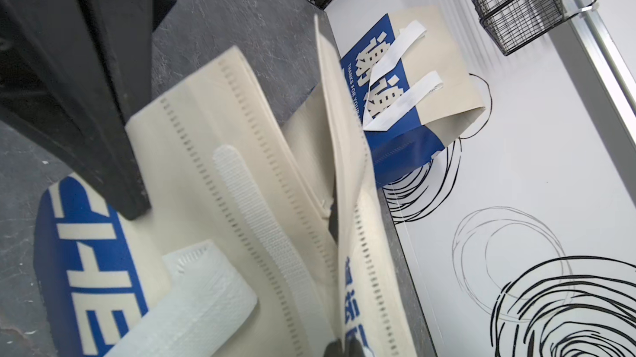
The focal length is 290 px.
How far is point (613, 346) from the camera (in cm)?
45.6
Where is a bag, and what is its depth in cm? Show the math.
Position in the image: (410, 43)
Endpoints: (376, 24), (434, 154)
Apparent size = √((434 − 376)² + (154 − 24)²) = 142 px
Actual size ≈ 21.5 cm
Depth = focal length × actual size ÷ apparent size = 290 × 21.5 ÷ 142 = 43.9 cm
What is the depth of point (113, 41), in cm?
9.7
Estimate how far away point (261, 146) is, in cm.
9.3
